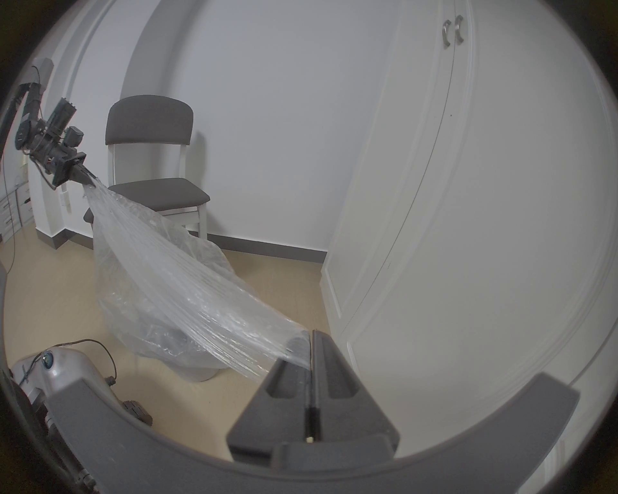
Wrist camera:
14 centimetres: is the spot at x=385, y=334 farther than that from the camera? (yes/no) yes
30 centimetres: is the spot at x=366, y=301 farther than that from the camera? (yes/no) yes
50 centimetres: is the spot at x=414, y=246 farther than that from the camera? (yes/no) no
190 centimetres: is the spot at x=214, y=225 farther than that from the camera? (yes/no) no
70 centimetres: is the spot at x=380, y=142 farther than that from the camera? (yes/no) no
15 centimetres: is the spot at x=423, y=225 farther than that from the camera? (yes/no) yes
